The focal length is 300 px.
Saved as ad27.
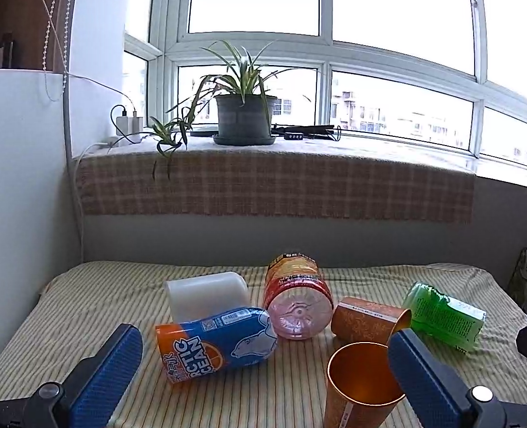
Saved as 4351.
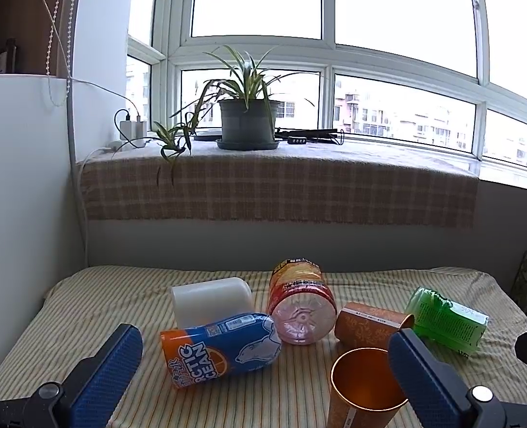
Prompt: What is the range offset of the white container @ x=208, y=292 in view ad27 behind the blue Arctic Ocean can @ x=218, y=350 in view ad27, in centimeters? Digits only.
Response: 6.5

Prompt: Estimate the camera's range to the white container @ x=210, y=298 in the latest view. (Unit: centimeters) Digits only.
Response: 33.4

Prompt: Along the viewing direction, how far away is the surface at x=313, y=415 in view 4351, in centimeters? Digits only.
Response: 24.5

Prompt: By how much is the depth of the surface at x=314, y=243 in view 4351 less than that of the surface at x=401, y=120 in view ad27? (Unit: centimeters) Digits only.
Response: 68.9

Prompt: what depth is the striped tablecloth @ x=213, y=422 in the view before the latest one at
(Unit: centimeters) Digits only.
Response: 22.8

